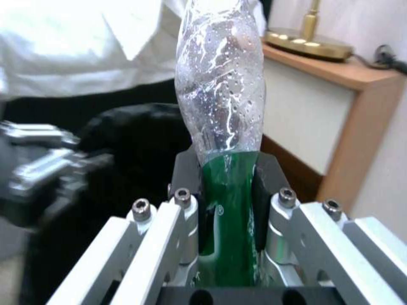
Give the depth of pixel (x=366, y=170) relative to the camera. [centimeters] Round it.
58
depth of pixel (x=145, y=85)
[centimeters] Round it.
59
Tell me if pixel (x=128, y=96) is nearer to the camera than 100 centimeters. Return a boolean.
true
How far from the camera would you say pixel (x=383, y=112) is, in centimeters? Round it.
47
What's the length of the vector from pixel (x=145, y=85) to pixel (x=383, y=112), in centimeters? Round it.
60
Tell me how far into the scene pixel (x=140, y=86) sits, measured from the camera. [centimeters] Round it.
59
